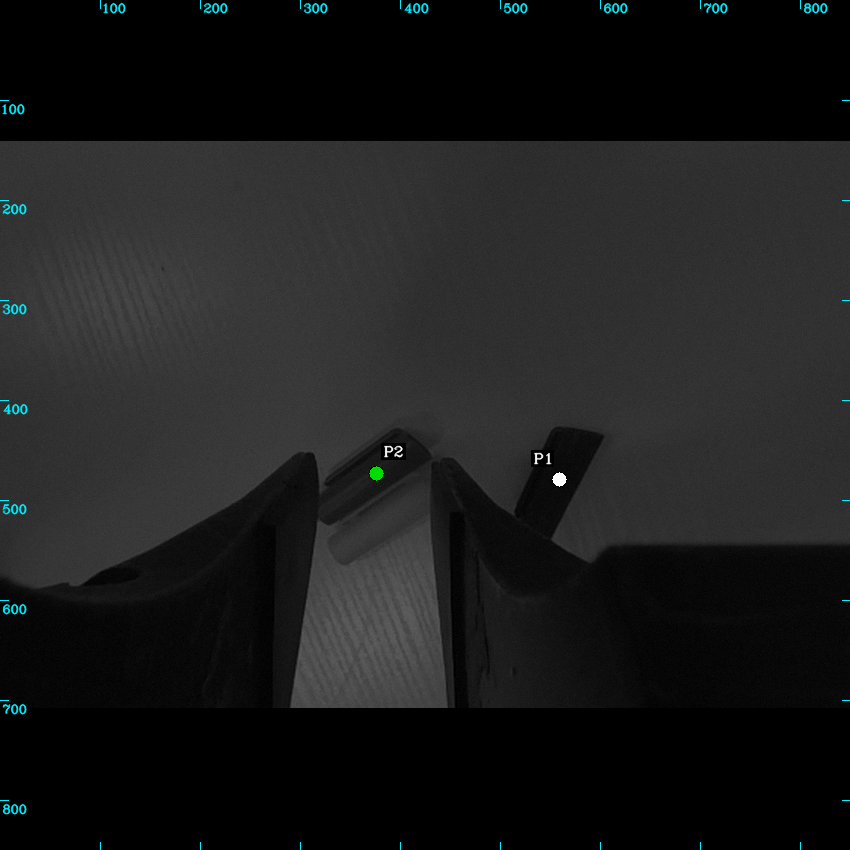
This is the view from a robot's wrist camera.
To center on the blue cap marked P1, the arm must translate right.
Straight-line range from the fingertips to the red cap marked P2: 0.041 m.
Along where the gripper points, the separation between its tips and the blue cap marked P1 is 0.013 m.
